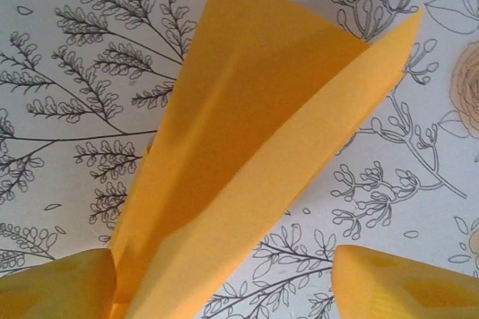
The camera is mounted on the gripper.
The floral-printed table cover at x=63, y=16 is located 8.7cm from the end effector's fingertips.
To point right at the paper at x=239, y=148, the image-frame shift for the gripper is up.
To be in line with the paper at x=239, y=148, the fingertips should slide 0.5cm to the right.
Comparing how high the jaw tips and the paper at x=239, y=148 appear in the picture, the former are lower.
